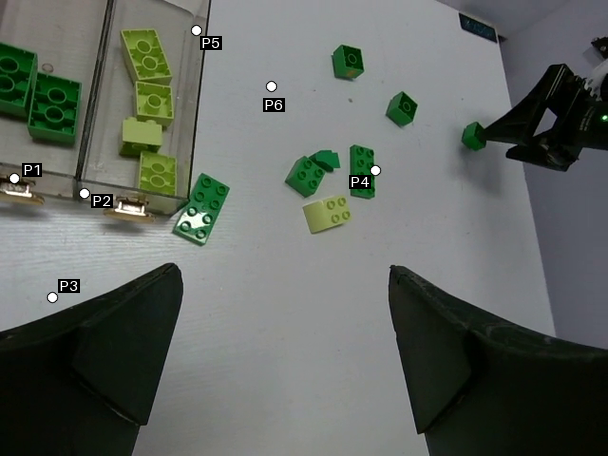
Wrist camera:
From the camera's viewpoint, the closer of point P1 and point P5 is point P1.
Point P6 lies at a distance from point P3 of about 0.306 m.
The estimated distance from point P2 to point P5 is 0.210 m.
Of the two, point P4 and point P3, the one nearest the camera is point P3.
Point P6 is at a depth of 0.429 m.
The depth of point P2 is 0.287 m.
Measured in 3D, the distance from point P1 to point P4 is 0.381 m.
